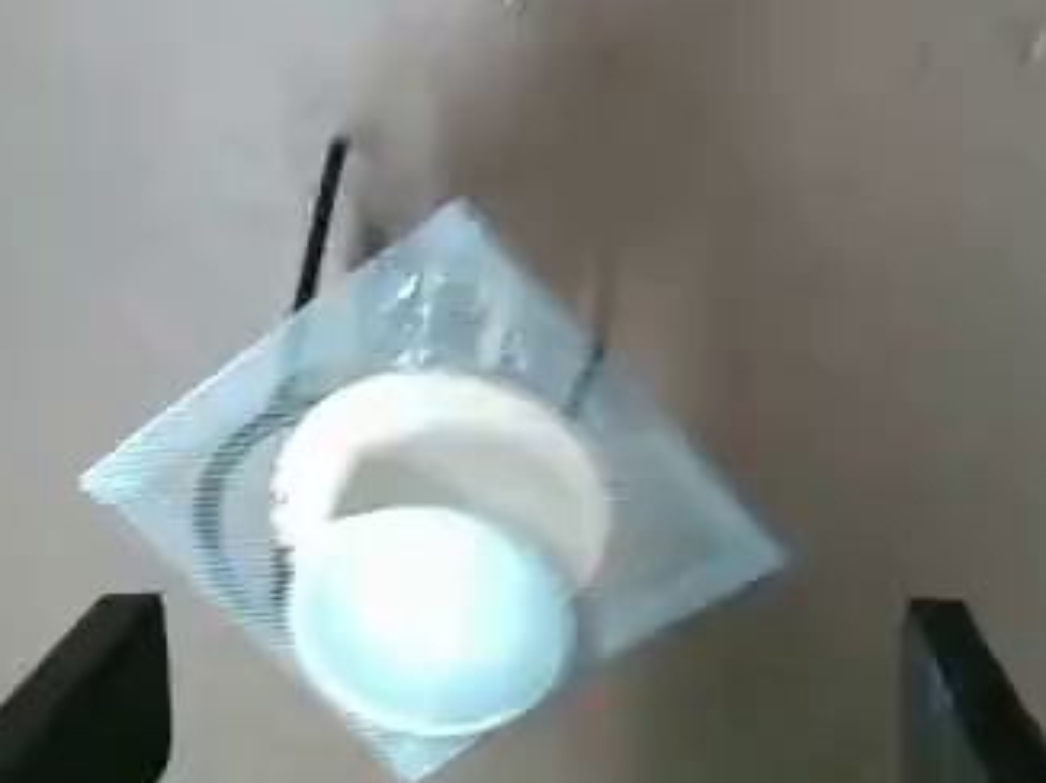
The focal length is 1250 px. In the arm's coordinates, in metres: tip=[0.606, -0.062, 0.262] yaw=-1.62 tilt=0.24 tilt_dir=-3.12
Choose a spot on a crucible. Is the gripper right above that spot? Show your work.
Crucible: pixel (428, 556)
Where the gripper would land: (582, 79)
Offset right in the image ≈ -0.034 m
Offset up in the image ≈ -0.075 m
Image right, in the arm's axes = (cos(yaw), sin(yaw)) = (cos(-1.62), sin(-1.62)) = (-0.049, -0.999)
Image up, in the arm's axes = (-sin(yaw), cos(yaw)) = (0.999, -0.049)
Move = offset right · image right + offset up · image up = -0.034 · (-0.049, -0.999) + (-0.075) · (0.999, -0.049) = (-0.073, 0.038) m
Goal = tip + move = (0.606, -0.062) + (-0.073, 0.038) = (0.533, -0.024) m
Distance to move = √((-0.073)² + 0.038²) = 0.082 m
Lined up (within 0.02 m)? 0.082 ≥ 0.02, so no
